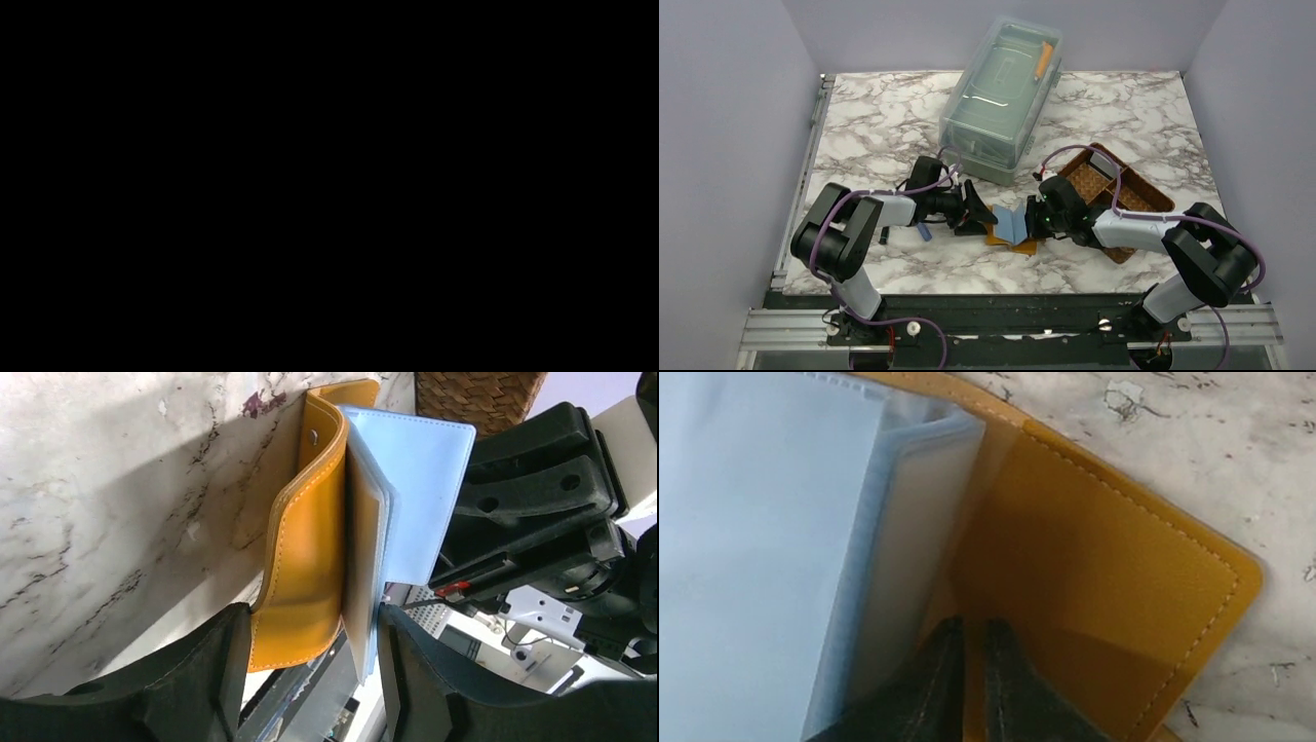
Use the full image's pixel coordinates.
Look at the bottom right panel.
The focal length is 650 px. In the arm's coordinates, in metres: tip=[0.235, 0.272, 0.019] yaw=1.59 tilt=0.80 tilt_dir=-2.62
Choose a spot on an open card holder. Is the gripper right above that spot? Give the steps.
Open card holder: pixel (1110, 581)
Spot straight below the gripper: (981, 633)
Error right in the picture ≈ 0.030 m
Error up in the picture ≈ 0.014 m
Picture right, in the arm's axes = (cos(yaw), sin(yaw)) = (cos(1.59), sin(1.59)) = (-0.019, 1.000)
Picture up, in the arm's axes = (-sin(yaw), cos(yaw)) = (-1.000, -0.019)
Move = error right × picture right + error up × picture up = 0.030 × (-0.019, 1.000) + 0.014 × (-1.000, -0.019) = (-0.015, 0.030) m
Goal = tip + move = (0.235, 0.272) + (-0.015, 0.030) = (0.220, 0.302) m
Distance to move = √((-0.015)² + 0.030²) = 0.034 m
Lined up (within 0.02 m)? 0.034 ≥ 0.02, so no
